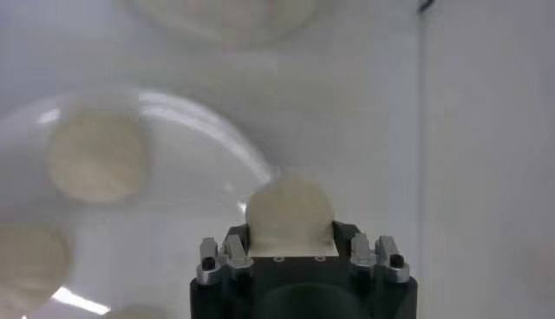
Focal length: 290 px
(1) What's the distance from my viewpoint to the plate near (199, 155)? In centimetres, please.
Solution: It's about 30.3 centimetres away.
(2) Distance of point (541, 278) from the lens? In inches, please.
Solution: Approximately 10.8 inches.
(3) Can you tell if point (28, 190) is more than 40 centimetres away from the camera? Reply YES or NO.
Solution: NO
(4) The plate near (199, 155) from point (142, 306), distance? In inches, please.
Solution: ~6.3 inches
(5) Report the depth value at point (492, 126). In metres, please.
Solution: 0.331 metres.
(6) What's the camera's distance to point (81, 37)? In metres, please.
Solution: It's 0.284 metres away.
